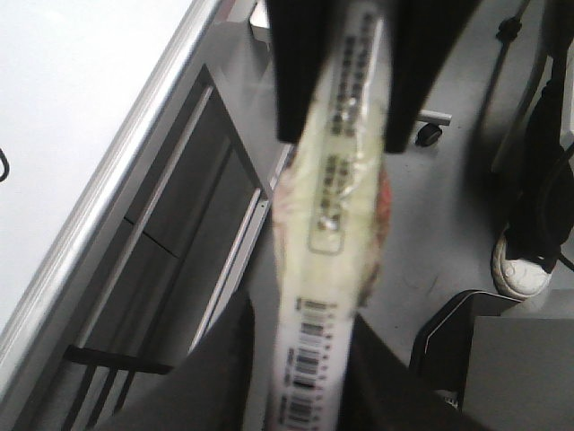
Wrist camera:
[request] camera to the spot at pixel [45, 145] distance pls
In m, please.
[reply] 0.296 m.
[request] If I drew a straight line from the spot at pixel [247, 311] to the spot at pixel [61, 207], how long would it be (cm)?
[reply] 24.3 cm.
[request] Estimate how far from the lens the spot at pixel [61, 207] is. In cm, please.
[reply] 30.3 cm.
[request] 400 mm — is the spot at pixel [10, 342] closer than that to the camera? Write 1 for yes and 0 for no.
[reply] 1
